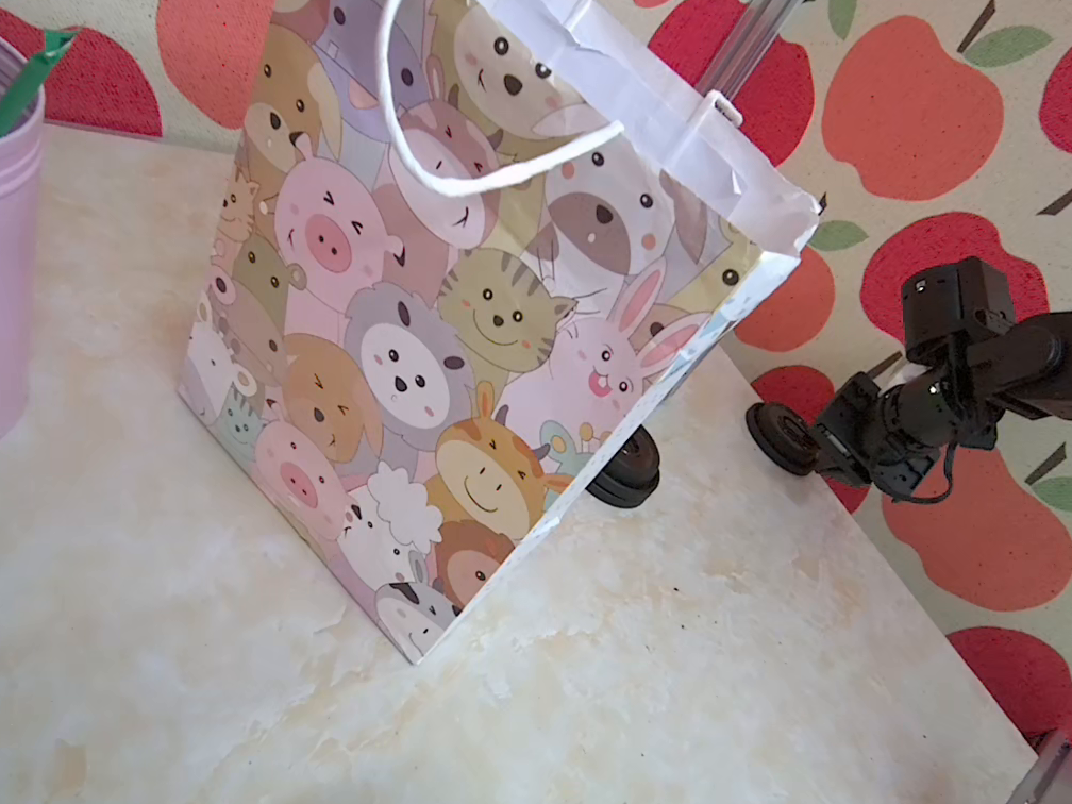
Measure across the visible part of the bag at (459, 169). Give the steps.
True span ≈ 28.8 cm
Edge pixels: (213, 433), (606, 13)
Span in pixels = √((606 − 213)² + (433 − 13)²) = 575 px
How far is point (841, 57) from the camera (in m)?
0.77
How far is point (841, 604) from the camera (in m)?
0.64
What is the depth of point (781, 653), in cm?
56.2
